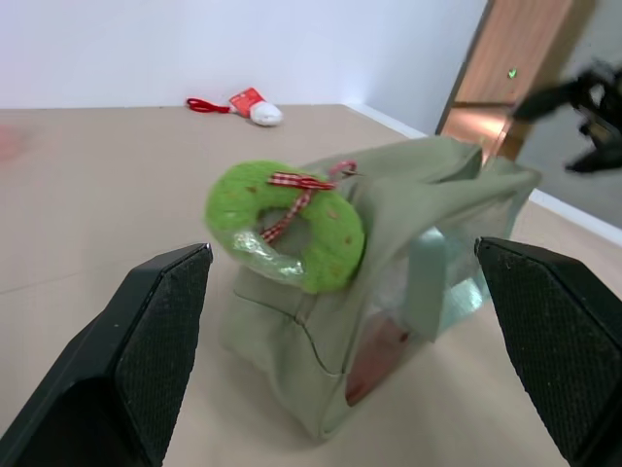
[request] i wonder if the green plush keychain near (256, 187) is wider than 5.1 inches
[reply] nope
[request] Tell me how far into the scene the red checked ribbon near (282, 179) sits, measured from the camera. I need it in inches.
[reply] around 7.4 inches
[request] How far off is the green plush keychain near (256, 187) from whoever took this picture, in inches?
[reply] around 7.4 inches
